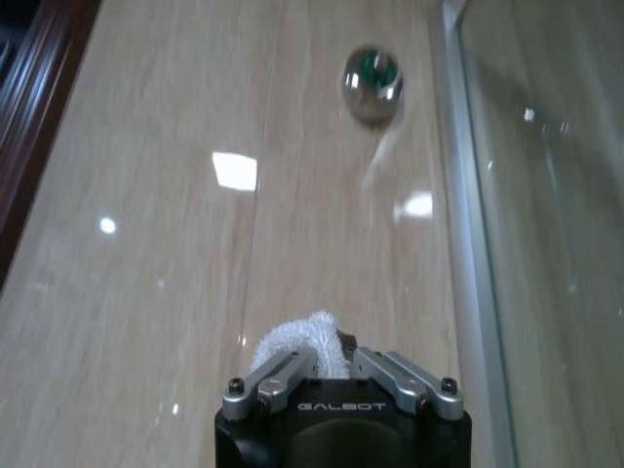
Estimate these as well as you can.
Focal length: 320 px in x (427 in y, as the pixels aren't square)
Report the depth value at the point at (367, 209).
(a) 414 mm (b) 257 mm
a
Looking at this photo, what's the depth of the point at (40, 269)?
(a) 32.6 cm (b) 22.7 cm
a
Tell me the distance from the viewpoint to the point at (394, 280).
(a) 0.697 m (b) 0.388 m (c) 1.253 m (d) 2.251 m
b
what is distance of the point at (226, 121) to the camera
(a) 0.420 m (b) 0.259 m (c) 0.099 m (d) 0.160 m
a
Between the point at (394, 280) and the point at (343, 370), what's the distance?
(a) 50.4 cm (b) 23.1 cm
b
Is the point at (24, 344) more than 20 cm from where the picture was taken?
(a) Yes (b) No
a
